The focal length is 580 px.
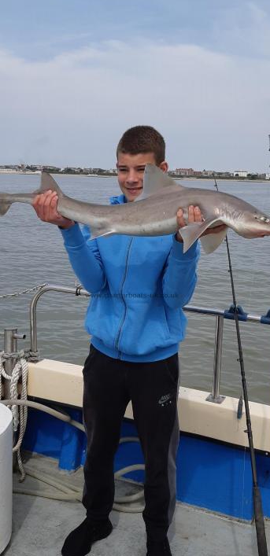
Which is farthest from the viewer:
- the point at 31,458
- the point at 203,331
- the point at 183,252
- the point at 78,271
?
the point at 203,331

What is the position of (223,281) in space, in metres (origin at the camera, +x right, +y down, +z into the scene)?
(2.34, 0.11, 15.32)

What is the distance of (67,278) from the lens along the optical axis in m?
15.7

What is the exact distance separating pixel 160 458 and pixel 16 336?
1534 mm

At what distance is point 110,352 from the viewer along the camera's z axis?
2960 millimetres

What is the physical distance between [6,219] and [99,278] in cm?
2741

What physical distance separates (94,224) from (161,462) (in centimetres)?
131

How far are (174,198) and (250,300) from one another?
11.7 m

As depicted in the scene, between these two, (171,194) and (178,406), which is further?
(178,406)

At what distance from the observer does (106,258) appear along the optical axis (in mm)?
2973

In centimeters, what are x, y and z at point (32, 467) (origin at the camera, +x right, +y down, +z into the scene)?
(-73, 135, 407)

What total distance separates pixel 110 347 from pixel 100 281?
0.34 m

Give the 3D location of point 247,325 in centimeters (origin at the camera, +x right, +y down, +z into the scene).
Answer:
(226, 95, 1156)

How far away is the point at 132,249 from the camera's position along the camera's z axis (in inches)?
114

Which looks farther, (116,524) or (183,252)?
(116,524)

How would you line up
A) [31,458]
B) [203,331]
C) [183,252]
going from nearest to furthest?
[183,252] < [31,458] < [203,331]

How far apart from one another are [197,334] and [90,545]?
7.76 meters

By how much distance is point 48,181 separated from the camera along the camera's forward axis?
8.47ft

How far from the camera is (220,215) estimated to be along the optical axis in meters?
2.28

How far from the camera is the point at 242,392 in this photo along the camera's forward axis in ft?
10.9

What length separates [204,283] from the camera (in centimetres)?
1496

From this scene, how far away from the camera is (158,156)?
294 cm

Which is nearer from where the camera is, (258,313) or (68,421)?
(68,421)
